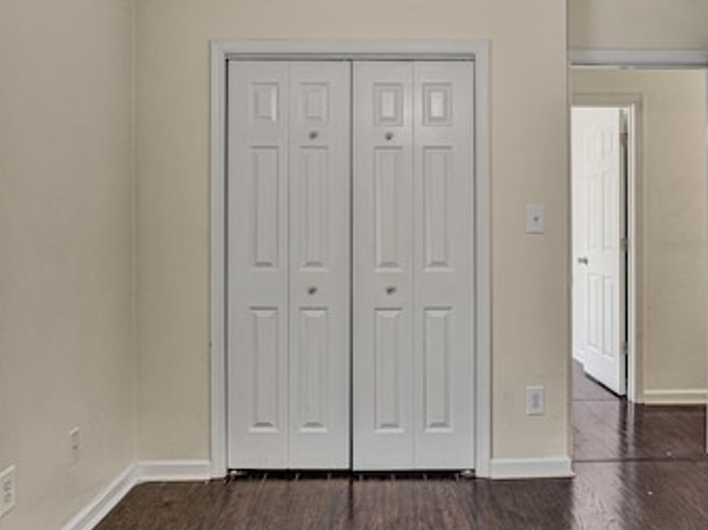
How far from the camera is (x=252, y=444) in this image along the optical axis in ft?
9.63

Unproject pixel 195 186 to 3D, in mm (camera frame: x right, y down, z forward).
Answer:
(-724, -367, 2854)

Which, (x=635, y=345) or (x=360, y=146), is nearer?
(x=360, y=146)

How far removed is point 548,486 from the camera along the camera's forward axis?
2.73 m

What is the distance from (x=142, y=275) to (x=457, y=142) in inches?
62.3

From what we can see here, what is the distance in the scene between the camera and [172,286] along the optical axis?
2891mm

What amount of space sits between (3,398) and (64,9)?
135 cm

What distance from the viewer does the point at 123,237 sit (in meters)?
2.77

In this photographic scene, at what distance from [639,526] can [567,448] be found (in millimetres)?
528

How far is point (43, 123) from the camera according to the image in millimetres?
2105

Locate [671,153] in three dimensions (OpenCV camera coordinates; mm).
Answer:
(2109, -747, 3896)

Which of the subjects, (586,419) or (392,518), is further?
(586,419)

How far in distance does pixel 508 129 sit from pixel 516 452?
1.50 metres

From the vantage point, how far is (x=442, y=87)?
9.20 feet

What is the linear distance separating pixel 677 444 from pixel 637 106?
6.97ft

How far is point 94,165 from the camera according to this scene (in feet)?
8.13

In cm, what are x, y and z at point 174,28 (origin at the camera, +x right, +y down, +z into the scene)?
(-82, -110, 282)

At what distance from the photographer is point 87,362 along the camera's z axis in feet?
8.08

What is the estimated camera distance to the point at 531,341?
2818 mm

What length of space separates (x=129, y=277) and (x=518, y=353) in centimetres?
181
